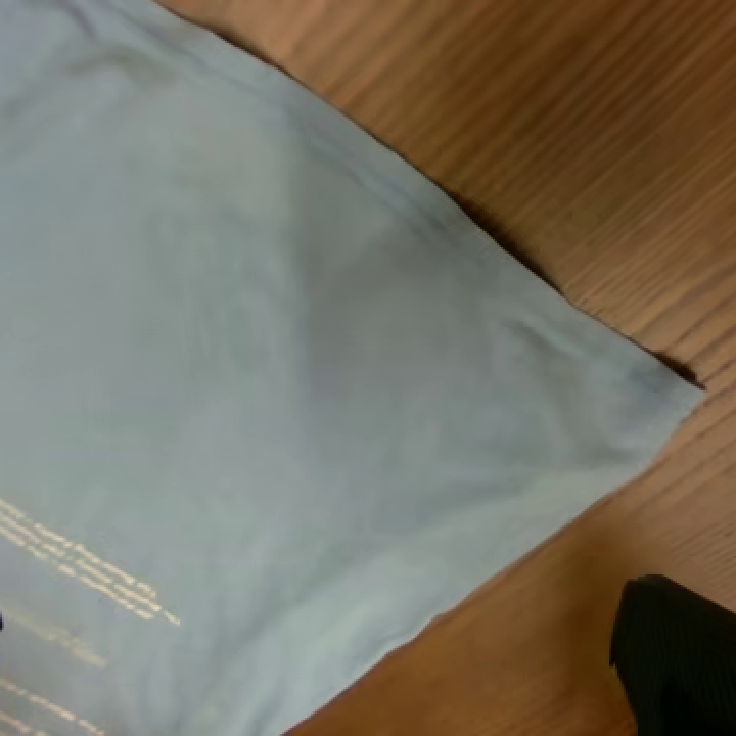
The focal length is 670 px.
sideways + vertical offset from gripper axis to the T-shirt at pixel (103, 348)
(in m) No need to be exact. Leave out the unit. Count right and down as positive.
[-0.09, 0.04]
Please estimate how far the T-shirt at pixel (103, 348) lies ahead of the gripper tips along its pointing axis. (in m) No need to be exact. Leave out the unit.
0.19
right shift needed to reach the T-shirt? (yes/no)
No.
